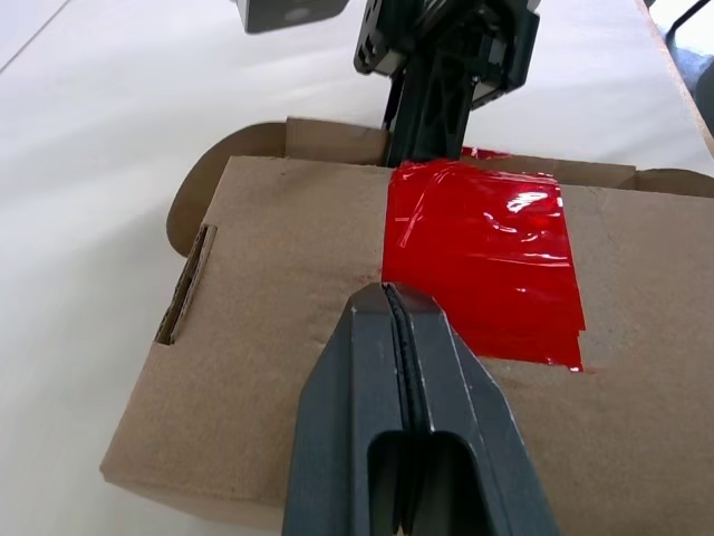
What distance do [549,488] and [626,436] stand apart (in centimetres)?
2.1

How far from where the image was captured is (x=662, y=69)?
0.26m

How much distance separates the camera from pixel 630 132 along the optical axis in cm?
23.1

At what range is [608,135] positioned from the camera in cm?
23.0

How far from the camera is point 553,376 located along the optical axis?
0.09 metres

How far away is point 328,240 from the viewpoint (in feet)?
0.38

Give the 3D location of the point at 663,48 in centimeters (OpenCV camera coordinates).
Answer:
(19.3, -13.9, 27.3)

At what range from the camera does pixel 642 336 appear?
0.333 feet

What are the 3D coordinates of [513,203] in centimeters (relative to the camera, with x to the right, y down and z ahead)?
(4.2, -1.8, 11.8)

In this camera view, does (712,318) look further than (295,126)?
No

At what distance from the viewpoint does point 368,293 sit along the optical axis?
0.09 m

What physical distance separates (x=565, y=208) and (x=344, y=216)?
6.1 centimetres

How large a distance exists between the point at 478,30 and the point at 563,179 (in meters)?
0.06

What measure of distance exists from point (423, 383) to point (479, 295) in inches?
1.90

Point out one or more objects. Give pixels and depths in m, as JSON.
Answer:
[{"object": "tape", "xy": [481, 262], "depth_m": 0.108}]

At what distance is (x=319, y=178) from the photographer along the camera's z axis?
12.9cm

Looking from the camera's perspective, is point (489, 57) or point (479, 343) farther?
point (489, 57)
